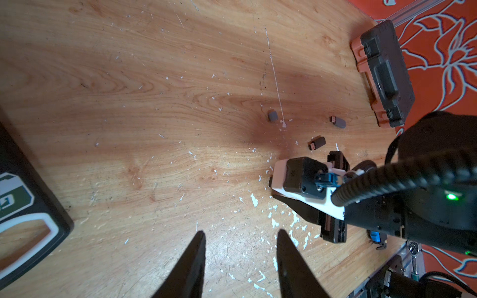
Query: Robot, how far are your fingertips from the grey cover located at (272, 114)?
Result: 23.0 cm.
